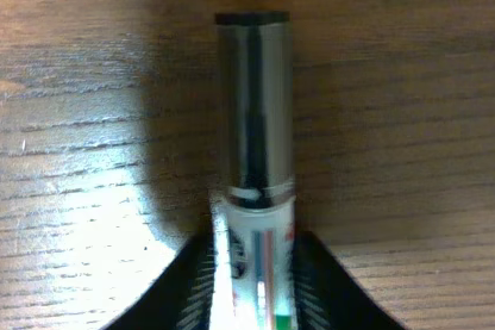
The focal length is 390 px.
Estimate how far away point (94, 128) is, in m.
0.088
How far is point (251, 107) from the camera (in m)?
0.076
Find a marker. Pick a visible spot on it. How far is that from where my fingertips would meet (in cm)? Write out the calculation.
Where the fingertips would meet: pixel (250, 261), depth ≈ 9.5 cm
Marker: pixel (252, 31), depth ≈ 7.3 cm
Ahead = object depth - fingertip depth = 7.3 - 9.5 = -2.2 cm
Right of the fingertips ≈ 0.1 cm
Down from the fingertips ≈ -5.1 cm
Distance = √(ahead² + right² + down²) = √((-2.2)² + 0.1² + (-5.1)²) = 5.6 cm
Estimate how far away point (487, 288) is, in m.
0.103
